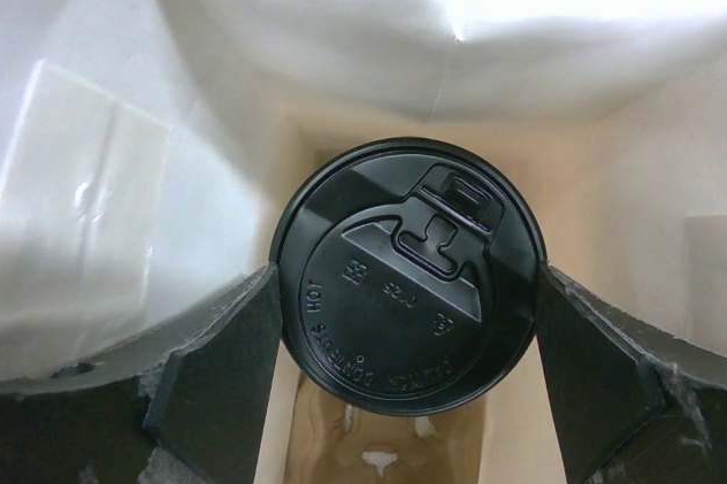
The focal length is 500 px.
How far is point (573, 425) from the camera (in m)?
0.112
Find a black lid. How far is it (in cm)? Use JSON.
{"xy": [408, 252], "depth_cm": 14.9}
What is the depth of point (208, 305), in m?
0.109
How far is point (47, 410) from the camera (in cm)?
5.2
